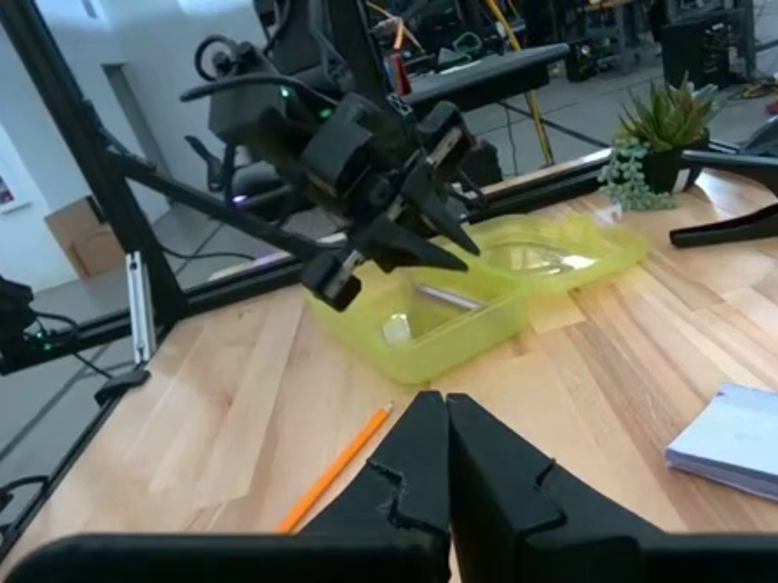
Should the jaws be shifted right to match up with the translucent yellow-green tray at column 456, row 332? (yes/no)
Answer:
yes
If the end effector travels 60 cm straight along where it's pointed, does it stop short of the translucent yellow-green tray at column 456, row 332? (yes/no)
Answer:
no
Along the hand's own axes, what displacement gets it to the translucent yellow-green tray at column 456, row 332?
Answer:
right by 3.6 cm, down by 10.6 cm, forward by 30.2 cm
